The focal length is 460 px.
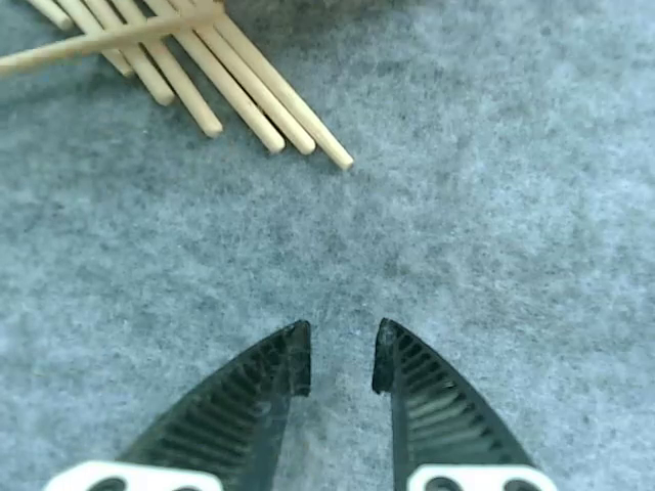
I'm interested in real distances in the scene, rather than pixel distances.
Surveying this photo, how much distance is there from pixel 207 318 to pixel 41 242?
54 mm

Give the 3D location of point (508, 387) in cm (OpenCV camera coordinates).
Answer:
(5.0, 4.2, 13.8)

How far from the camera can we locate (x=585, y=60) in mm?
155

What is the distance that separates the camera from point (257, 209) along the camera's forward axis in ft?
0.465

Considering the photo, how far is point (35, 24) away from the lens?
0.147 metres

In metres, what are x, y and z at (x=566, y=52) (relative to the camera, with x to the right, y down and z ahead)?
(0.076, -0.065, 0.155)

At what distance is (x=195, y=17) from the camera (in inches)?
5.73

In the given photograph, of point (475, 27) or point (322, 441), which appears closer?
point (322, 441)

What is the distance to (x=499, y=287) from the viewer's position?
0.141 metres

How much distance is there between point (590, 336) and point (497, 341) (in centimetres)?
2.8

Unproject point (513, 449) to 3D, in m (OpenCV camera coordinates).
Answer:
(0.032, 0.037, 0.085)

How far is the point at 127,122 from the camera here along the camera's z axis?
0.144 meters

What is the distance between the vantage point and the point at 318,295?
138 millimetres

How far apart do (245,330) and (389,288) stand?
0.045 m

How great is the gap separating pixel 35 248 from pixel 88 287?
0.020 metres

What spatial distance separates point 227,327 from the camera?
5.35 inches

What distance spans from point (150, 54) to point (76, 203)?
0.167 feet

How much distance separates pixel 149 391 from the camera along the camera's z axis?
0.132 m
